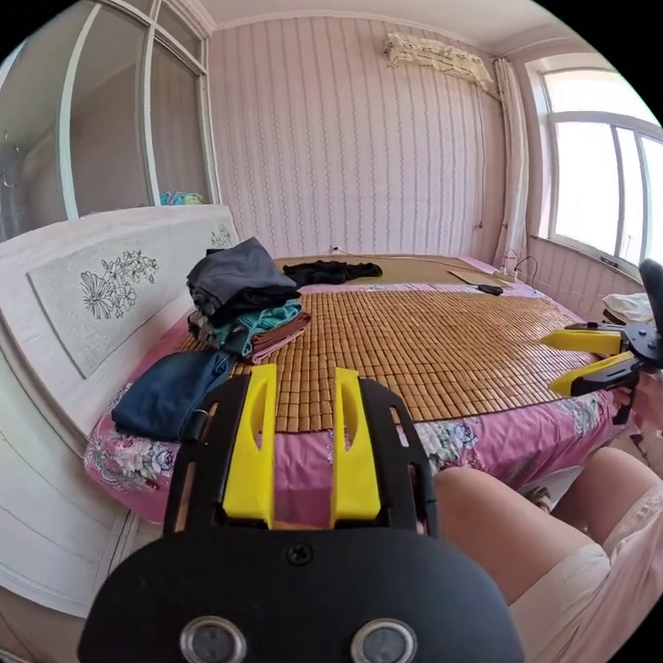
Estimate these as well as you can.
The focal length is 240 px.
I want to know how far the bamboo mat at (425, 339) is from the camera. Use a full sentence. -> The bamboo mat at (425, 339) sits 87.5 cm from the camera.
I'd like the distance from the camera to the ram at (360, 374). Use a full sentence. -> I can't find the ram in this picture.
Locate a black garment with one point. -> (332, 270)
